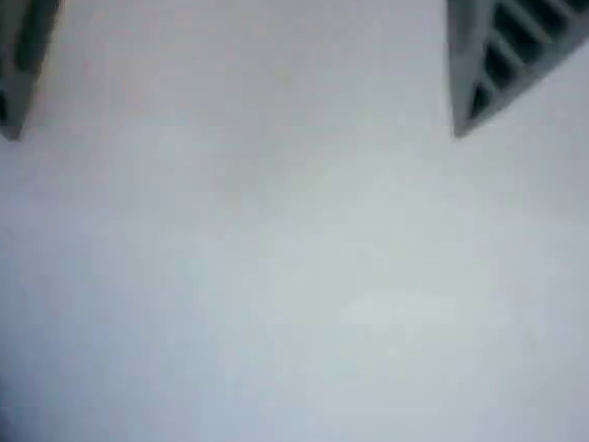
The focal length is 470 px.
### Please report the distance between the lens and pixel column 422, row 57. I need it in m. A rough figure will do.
Looks like 0.18 m.

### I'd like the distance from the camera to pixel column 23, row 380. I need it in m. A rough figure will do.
Around 0.15 m.

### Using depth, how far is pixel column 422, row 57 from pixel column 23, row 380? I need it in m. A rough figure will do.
Around 0.18 m.

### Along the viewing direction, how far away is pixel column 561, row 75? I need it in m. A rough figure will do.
I'd say 0.19 m.

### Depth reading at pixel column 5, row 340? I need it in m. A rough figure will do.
0.15 m from the camera.

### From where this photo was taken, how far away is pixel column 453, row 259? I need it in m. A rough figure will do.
The camera is 0.17 m from pixel column 453, row 259.

